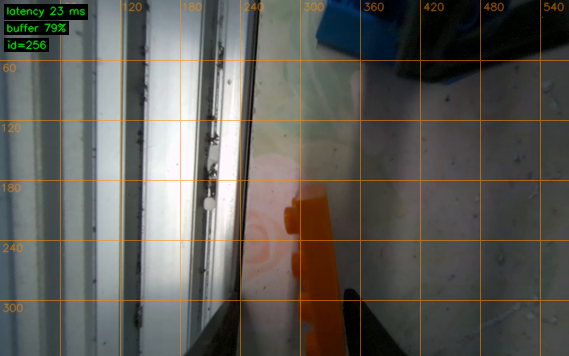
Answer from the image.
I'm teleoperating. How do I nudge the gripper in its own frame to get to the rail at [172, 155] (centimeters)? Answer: 4.9 cm to the left, 5.9 cm up, 2.2 cm forward
